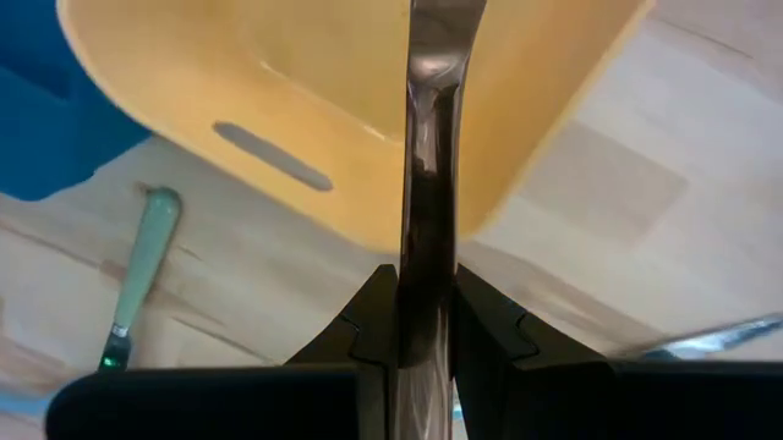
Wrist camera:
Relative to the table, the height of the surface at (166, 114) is 0.07 m.
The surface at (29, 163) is 0.05 m above the table.
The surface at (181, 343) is 0.00 m above the table.
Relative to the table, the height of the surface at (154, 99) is 0.07 m.
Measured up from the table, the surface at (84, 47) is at 0.08 m.
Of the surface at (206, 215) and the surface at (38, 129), the surface at (38, 129) is higher.
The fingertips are 0.10 m off the table.
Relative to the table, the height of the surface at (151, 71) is 0.07 m.
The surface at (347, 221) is 0.08 m above the table.
